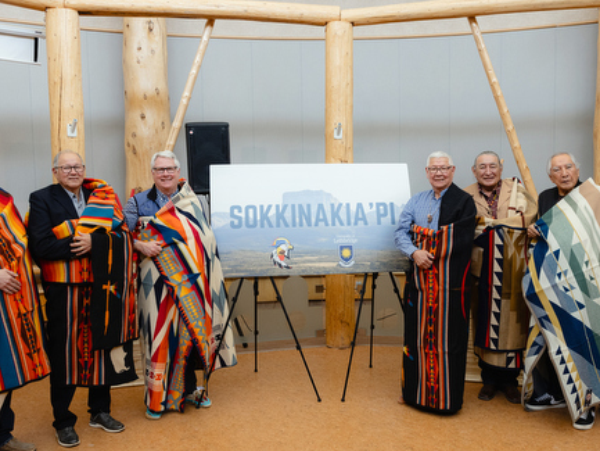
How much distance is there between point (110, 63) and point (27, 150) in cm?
111

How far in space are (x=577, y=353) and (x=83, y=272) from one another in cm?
256

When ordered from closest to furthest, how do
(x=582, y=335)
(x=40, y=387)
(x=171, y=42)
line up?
(x=582, y=335)
(x=40, y=387)
(x=171, y=42)

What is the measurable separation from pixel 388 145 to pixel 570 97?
179 cm

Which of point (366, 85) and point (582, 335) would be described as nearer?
point (582, 335)

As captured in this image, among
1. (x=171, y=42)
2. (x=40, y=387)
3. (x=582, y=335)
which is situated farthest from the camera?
(x=171, y=42)

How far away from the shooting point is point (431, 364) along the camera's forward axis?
2.96 m

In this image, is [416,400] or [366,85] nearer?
[416,400]

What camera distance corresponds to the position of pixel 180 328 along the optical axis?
298 cm

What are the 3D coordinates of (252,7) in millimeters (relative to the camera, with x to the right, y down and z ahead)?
(-329, -1530, 3777)

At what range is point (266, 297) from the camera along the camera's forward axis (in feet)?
16.6

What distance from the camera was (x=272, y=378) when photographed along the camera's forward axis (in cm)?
367

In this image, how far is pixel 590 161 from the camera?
511 centimetres

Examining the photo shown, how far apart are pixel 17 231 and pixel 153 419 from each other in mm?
1289

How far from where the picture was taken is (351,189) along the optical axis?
3.33 m

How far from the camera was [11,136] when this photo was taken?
15.8 ft

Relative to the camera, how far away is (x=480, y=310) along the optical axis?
3.14m

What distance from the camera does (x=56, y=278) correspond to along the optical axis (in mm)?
2626

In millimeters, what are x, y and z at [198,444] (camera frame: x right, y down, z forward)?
(-512, 1111, 2715)

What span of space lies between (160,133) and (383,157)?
223 cm

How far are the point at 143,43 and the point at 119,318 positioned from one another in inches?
114

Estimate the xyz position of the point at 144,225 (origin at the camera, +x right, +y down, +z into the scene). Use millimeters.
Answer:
(-849, 0, 2954)

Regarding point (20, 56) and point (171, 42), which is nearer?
point (20, 56)
